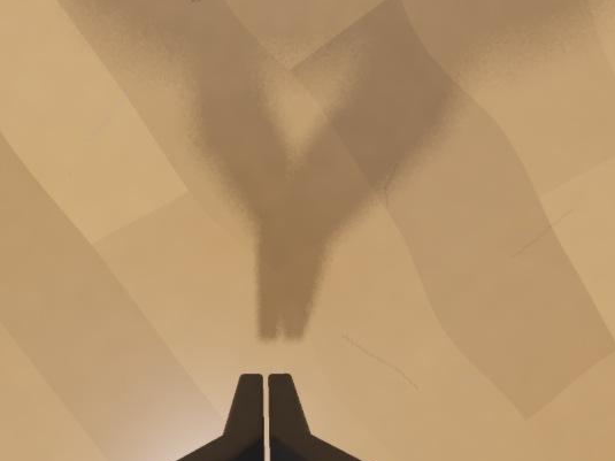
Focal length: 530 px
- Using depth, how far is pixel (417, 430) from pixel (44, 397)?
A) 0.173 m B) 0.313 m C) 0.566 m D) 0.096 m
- D
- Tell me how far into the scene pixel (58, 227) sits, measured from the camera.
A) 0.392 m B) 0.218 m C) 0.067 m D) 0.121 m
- D
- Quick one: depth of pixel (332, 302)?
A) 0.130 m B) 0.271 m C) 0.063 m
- A
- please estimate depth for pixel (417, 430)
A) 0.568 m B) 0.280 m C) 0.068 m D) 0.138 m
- D
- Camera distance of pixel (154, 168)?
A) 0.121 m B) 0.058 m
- A
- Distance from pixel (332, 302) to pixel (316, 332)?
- 0.009 m
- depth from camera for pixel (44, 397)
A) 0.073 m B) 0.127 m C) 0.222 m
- B
